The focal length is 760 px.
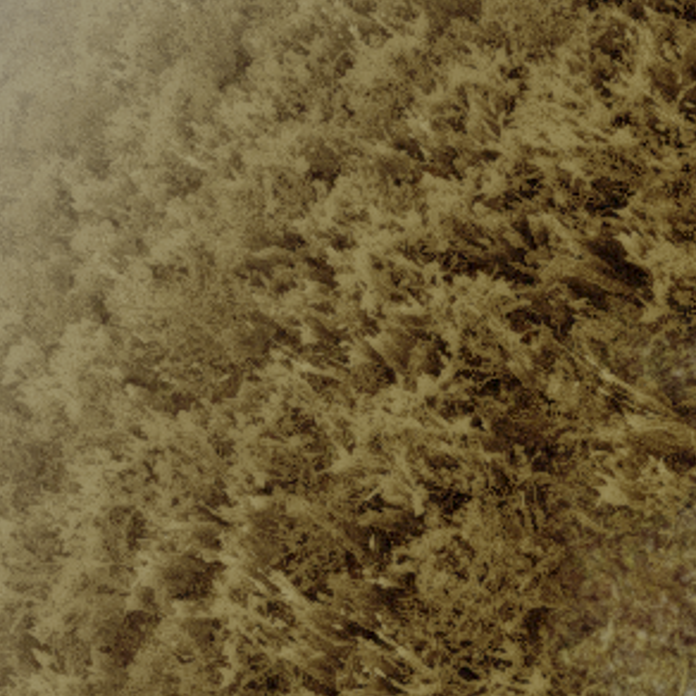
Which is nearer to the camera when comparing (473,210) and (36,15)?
(473,210)

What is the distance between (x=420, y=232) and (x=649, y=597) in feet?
6.25

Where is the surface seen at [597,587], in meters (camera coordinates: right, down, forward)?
(0.89, 0.88, 3.17)

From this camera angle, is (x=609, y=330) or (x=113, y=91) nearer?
(x=609, y=330)

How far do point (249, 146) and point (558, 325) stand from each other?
10.3 ft

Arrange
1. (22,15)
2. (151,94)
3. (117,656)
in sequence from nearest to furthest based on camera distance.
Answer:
(117,656), (151,94), (22,15)

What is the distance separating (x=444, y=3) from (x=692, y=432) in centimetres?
336

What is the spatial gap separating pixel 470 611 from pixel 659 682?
0.63m

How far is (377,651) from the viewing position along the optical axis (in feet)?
10.0

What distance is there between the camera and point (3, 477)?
221 inches

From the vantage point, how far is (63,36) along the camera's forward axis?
32.8 ft

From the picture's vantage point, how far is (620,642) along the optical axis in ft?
9.89

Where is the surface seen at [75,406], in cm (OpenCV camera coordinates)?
(-190, 40, 506)

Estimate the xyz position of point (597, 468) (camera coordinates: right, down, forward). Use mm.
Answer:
(930, 454, 3265)

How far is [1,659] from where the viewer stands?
4905 mm

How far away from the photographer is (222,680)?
349 centimetres

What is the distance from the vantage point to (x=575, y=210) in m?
3.82

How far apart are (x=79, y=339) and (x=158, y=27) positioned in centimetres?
401

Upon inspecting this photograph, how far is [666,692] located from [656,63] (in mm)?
2572

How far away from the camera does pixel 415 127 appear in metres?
4.63

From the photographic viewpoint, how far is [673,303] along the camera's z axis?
348 cm

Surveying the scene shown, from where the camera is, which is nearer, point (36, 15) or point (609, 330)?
point (609, 330)

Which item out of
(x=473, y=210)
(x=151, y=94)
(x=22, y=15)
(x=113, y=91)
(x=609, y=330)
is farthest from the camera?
(x=22, y=15)
